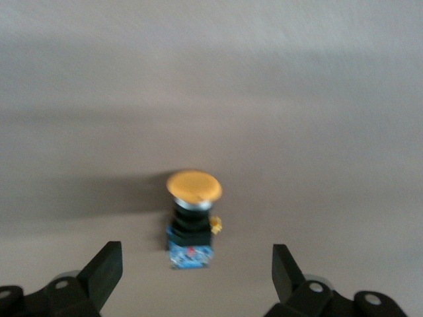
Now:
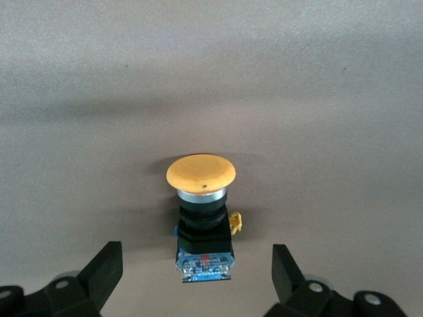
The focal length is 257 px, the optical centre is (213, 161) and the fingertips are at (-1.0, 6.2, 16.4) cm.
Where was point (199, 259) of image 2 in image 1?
[185, 250]
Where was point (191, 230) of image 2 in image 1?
[182, 229]
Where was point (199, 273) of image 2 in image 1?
[185, 261]
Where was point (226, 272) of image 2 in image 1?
[205, 261]
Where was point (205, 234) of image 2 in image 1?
[193, 232]
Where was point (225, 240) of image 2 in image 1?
[207, 237]
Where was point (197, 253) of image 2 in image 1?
[185, 246]
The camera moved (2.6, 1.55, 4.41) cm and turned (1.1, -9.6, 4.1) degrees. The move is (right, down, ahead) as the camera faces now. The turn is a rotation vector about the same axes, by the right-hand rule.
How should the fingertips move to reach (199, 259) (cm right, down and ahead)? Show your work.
Match in image 1: (185, 250)
Lens distortion: small
Without the rotation = (185, 250) rotated by (-1.1, 9.6, -4.1) degrees = (235, 256)
Disparity in x = 235 − 199 = 36 px
Pixels from centre = 235 − 213 = 22 px
Depth = (focal length × move right − pixels from centre × move ahead) / disparity = (257 × 2.6 − 22 × 4.41) / 36 = (668.2 − 97.02) / 36 = 571.18 / 36 = 15.9 cm
Right of the camera = (x − centre x) × depth / focal length = (199 − 213) × 15.9 / 257 = -0.9 cm
Down from the camera = (y − centre y) × depth / focal length = (259 − 161) × 15.9 / 257 = 6.1 cm
From the fingertips = (right, down, depth) − fingertips = (-0.9, 6.1, 15.9) − (-1.0, 6.2, 16.4) = (0.1, -0.1, -0.5) cm
Between the fingers? yes
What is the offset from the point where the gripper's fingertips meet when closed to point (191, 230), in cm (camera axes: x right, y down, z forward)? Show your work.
Match in image 1: (182, 229)
Lens distortion: small
Without the rotation = (182, 229) rotated by (-1.1, 9.6, -4.1) degrees = (230, 234)
Disparity in x = 230 − 191 = 39 px
Pixels from centre = 230 − 213 = 17 px
Depth = (focal length × move right − pixels from centre × move ahead) / disparity = (257 × 2.6 − 17 × 4.41) / 39 = (668.2 − 74.97) / 39 = 593.23 / 39 = 15.2 cm
Right of the camera = (x − centre x) × depth / focal length = (191 − 213) × 15.2 / 257 = -1.3 cm
Down from the camera = (y − centre y) × depth / focal length = (230 − 161) × 15.2 / 257 = 4.1 cm
From the fingertips = (right, down, depth) − fingertips = (-1.3, 4.1, 15.2) − (-1.0, 6.2, 16.4) = (-0.3, -2.1, -1.2) cm
Between the fingers? no
